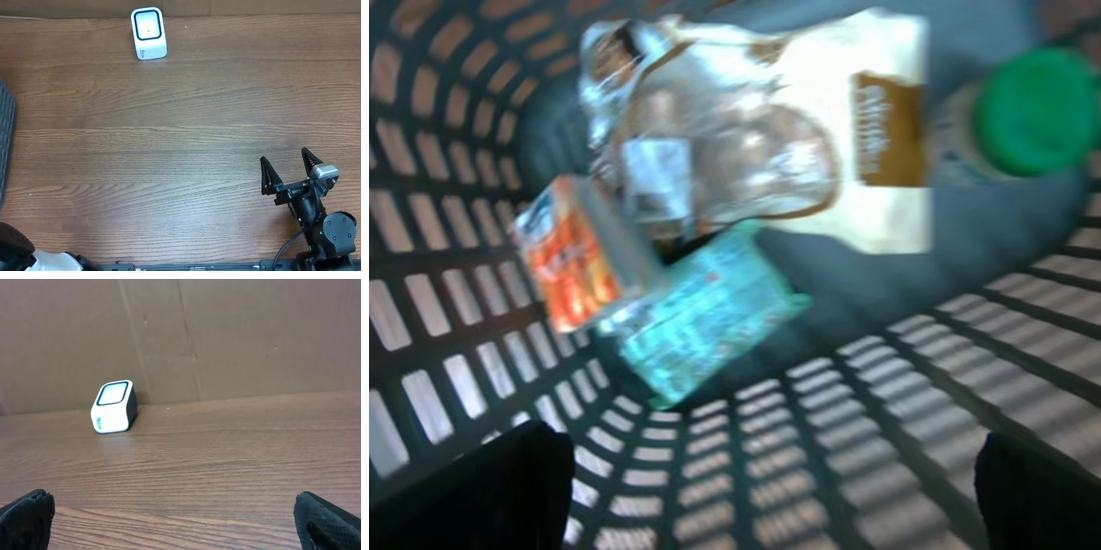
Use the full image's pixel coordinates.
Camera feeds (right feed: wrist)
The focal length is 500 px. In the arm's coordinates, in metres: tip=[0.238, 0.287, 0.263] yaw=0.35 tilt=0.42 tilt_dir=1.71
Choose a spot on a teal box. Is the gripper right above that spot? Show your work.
Teal box: at (709, 312)
Where the gripper would land: (736, 312)
Gap right in the picture ~ -0.016 m
Gap up in the picture ~ -0.001 m
Picture right, in the arm's axes = (cos(yaw), sin(yaw)) = (cos(0.35), sin(0.35)) = (0.939, 0.343)
Picture up, in the arm's axes = (-sin(yaw), cos(yaw)) = (-0.343, 0.939)
Move = gap right * picture right + gap up * picture up = -0.016 * (0.939, 0.343) + (-0.001) * (-0.343, 0.939) = (-0.015, -0.006) m
New position = tip + move = (0.238, 0.287) + (-0.015, -0.006) = (0.223, 0.281) m
Length of the move = sqrt((-0.015)**2 + (-0.006)**2) = 0.016 m
Lined up (within 0.02 m)? 0.016 < 0.02, so yes
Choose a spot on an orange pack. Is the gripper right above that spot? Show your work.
Orange pack: at (572, 261)
Where the gripper would land: (736, 312)
Gap right in the picture ~ -0.088 m
Gap up in the picture ~ 0.031 m
Picture right, in the arm's axes = (cos(yaw), sin(yaw)) = (cos(0.35), sin(0.35)) = (0.939, 0.343)
Picture up, in the arm's axes = (-sin(yaw), cos(yaw)) = (-0.343, 0.939)
Move = gap right * picture right + gap up * picture up = -0.088 * (0.939, 0.343) + 0.031 * (-0.343, 0.939) = (-0.093, -0.001) m
New position = tip + move = (0.238, 0.287) + (-0.093, -0.001) = (0.145, 0.286) m
Length of the move = sqrt((-0.093)**2 + (-0.001)**2) = 0.093 m
Lined up (within 0.02 m)? 0.093 >= 0.02, so no
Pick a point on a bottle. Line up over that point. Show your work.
Bottle: at (1021, 113)
Where the gripper would land: (736, 312)
Gap right in the picture ~ 0.151 m
Gap up in the picture ~ 0.114 m
Picture right, in the arm's axes = (cos(yaw), sin(yaw)) = (cos(0.35), sin(0.35)) = (0.939, 0.343)
Picture up, in the arm's axes = (-sin(yaw), cos(yaw)) = (-0.343, 0.939)
Move = gap right * picture right + gap up * picture up = 0.151 * (0.939, 0.343) + 0.114 * (-0.343, 0.939) = (0.103, 0.159) m
New position = tip + move = (0.238, 0.287) + (0.103, 0.159) = (0.341, 0.446) m
Length of the move = sqrt(0.103**2 + 0.159**2) = 0.189 m
Lined up already (within 0.02 m)? 0.189 >= 0.02, so no
